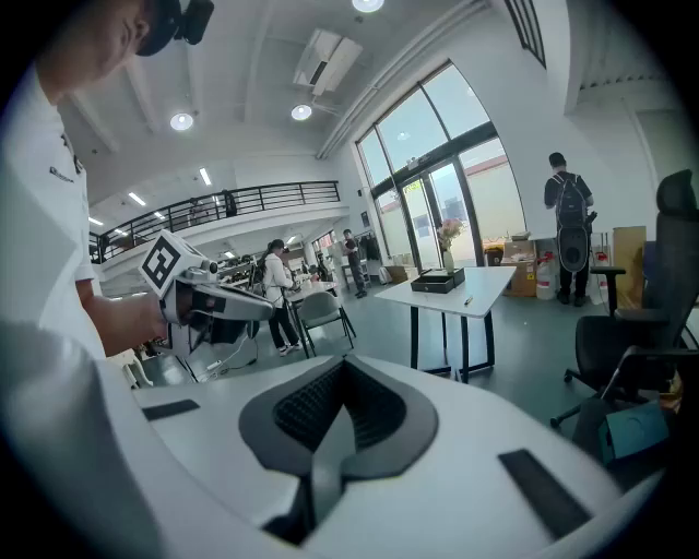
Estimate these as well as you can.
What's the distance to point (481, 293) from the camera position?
65 centimeters
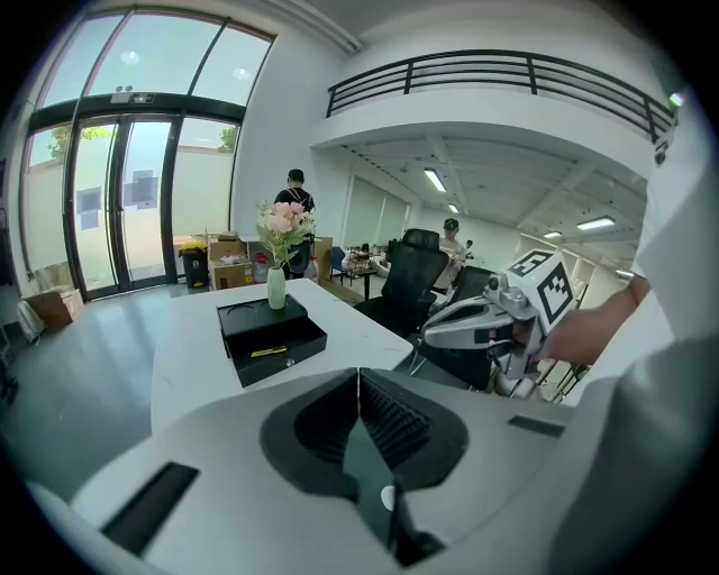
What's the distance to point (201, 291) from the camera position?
189 centimeters
